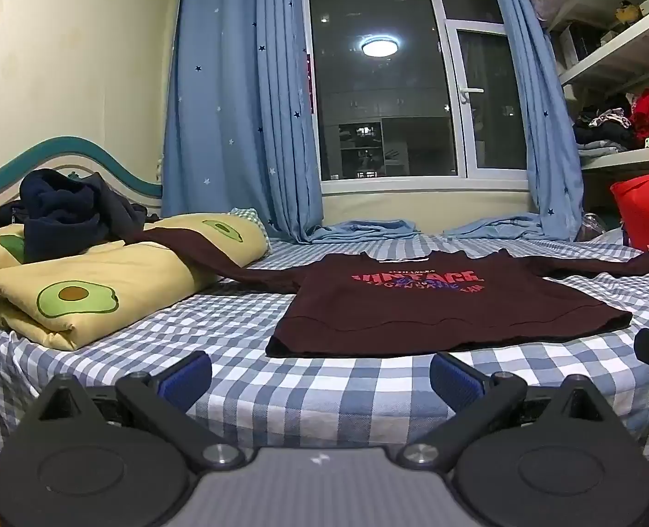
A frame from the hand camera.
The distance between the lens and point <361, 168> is 1.9 m.
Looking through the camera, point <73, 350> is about 0.4 m away.
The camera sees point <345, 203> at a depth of 1.8 m.
